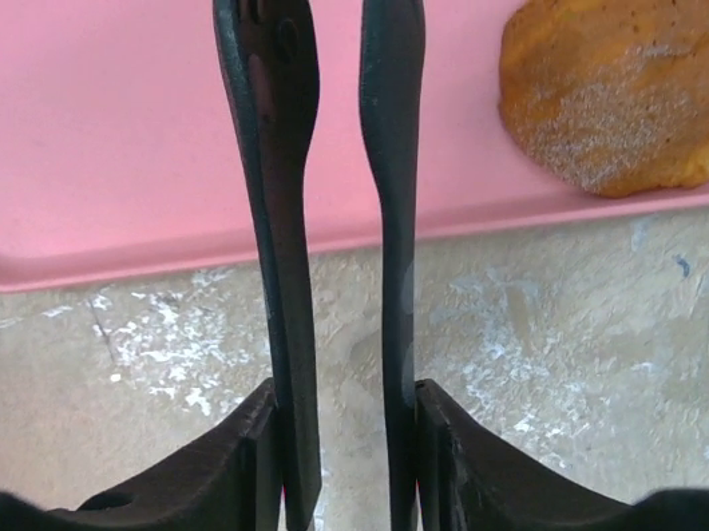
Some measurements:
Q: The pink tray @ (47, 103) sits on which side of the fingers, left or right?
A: left
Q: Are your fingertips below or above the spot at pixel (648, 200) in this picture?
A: below
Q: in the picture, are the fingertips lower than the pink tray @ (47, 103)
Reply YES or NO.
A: YES
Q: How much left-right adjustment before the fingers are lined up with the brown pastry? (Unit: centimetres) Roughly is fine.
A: right 8 cm
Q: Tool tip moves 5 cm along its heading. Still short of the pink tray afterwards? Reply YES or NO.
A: YES
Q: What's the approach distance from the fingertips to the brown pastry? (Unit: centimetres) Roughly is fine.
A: 6 cm
